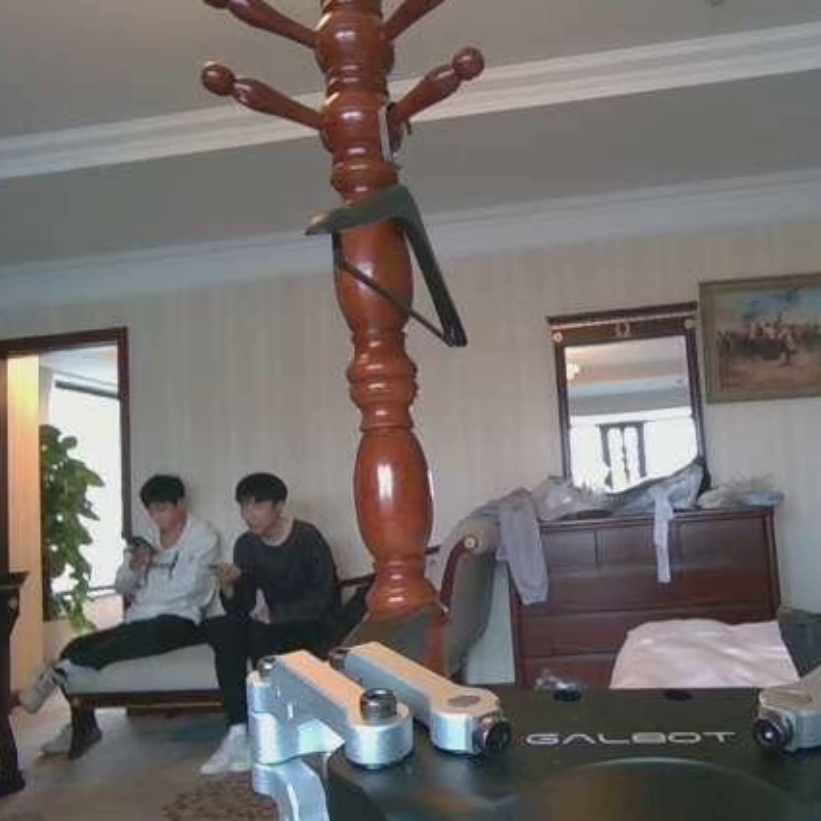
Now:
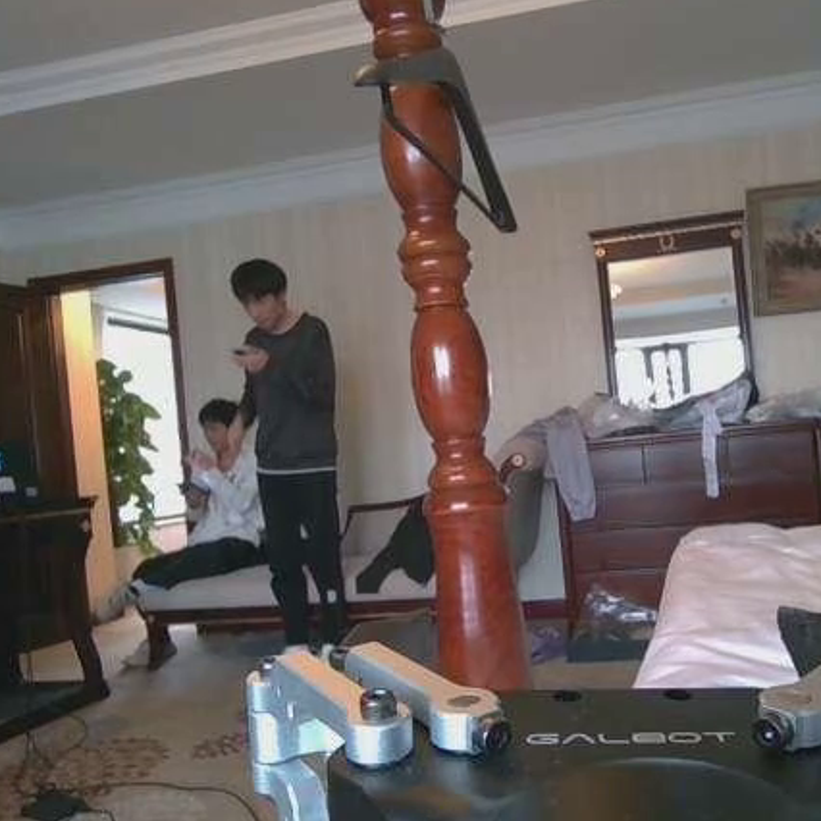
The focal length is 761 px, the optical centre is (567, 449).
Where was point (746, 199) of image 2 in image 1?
[699, 291]
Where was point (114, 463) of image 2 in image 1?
[51, 531]
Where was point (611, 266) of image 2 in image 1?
[568, 350]
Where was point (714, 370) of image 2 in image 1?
[669, 450]
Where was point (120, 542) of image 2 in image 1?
[50, 615]
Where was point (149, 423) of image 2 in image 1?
[91, 490]
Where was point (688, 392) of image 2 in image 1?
[643, 473]
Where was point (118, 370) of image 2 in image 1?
[62, 436]
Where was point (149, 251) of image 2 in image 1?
[103, 319]
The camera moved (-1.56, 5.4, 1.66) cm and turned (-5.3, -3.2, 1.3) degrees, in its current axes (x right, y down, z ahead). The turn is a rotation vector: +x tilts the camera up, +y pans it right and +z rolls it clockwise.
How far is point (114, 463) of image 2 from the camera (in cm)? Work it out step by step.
Match in image 1: (51, 531)
Lens distortion: small
With the camera's turn undone = (51, 531) rotated by (5.3, 3.2, -1.3) degrees = (115, 469)
Disparity in y = 469 − 463 = 6 px, too small to triangulate
Depth by eye ≈ 519.0 cm
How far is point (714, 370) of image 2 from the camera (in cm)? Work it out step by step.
Match in image 1: (669, 450)
Lens distortion: small
With the camera's turn undone = (669, 450) rotated by (5.3, 3.2, -1.3) degrees = (712, 376)
Disparity in y = 376 − 370 = 6 px, too small to triangulate
Depth by eye ≈ 368.7 cm
